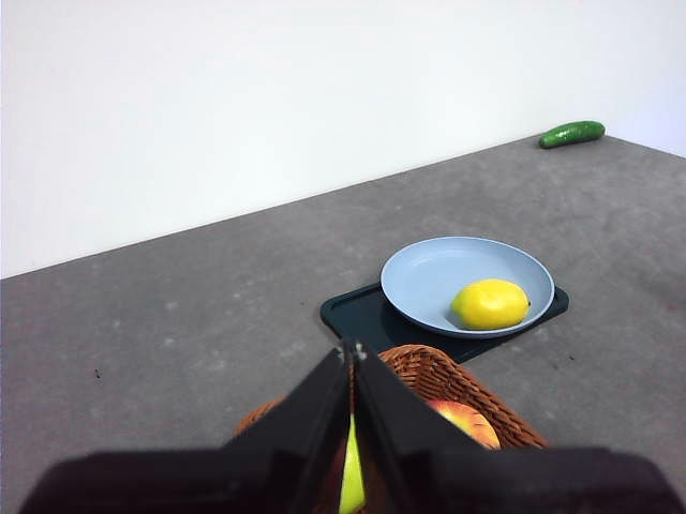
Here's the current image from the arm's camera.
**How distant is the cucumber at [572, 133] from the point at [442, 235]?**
46.4 centimeters

